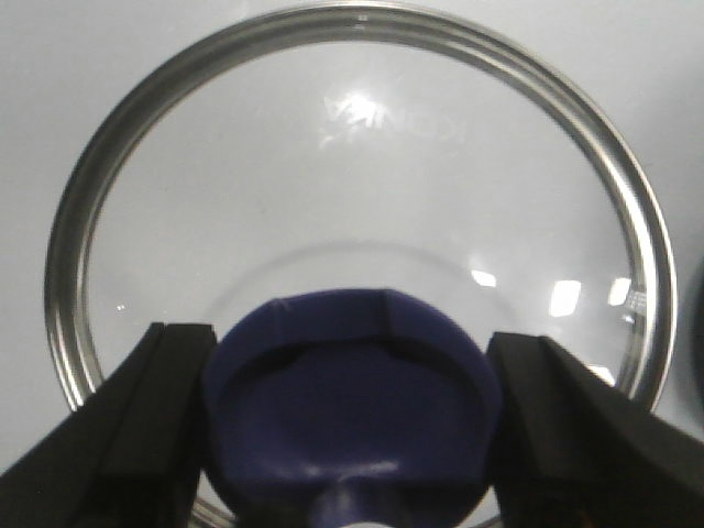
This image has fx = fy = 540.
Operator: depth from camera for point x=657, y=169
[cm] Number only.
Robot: 24
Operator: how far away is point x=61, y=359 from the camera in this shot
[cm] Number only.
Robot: 15
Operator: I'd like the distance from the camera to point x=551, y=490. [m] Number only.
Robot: 0.08
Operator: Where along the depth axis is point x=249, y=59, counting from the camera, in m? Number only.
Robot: 0.16
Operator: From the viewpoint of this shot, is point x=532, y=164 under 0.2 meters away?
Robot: no
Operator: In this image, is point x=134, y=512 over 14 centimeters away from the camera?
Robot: no
